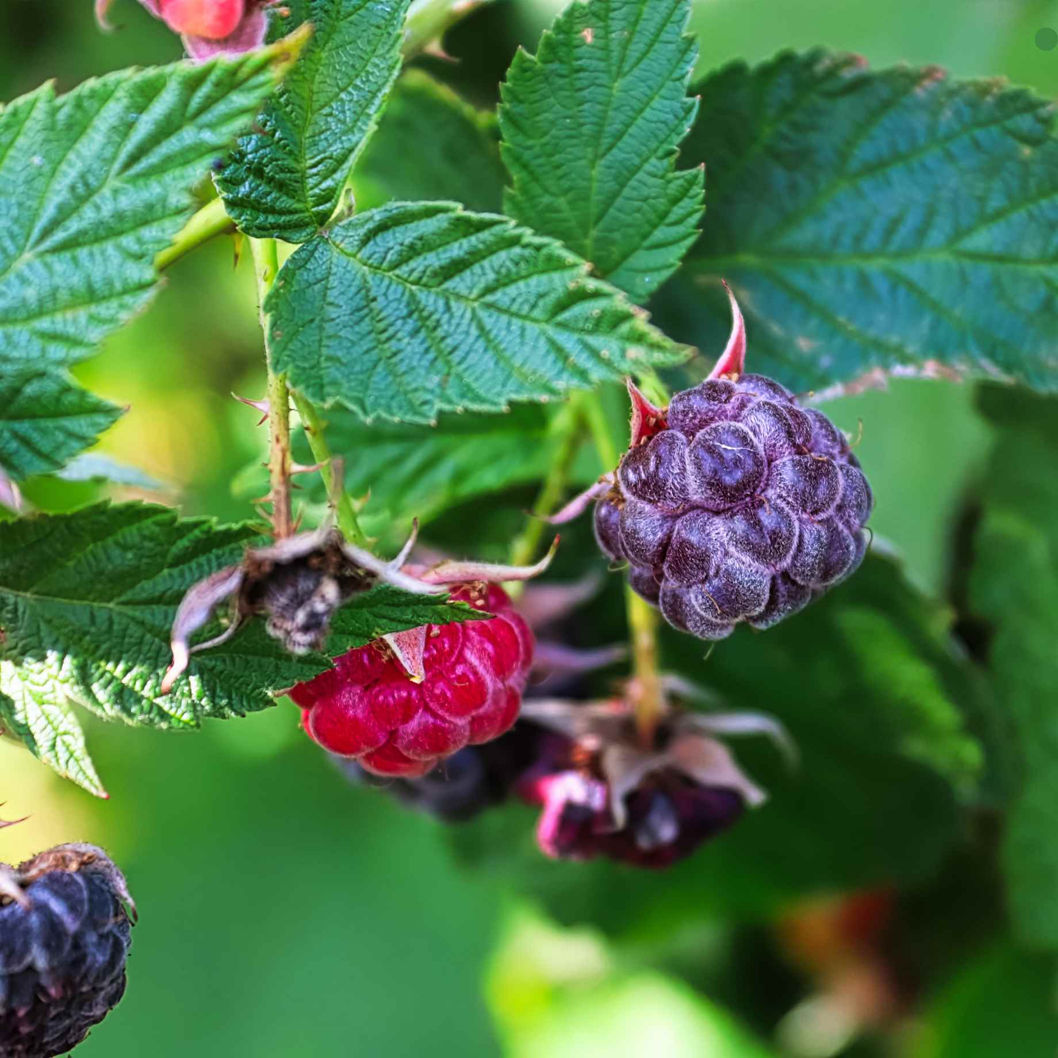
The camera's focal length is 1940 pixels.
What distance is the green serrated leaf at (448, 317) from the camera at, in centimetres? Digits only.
9.8

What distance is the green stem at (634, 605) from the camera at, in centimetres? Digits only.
11.5

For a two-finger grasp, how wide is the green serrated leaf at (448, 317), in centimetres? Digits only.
1.1

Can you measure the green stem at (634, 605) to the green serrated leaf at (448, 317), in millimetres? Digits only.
26

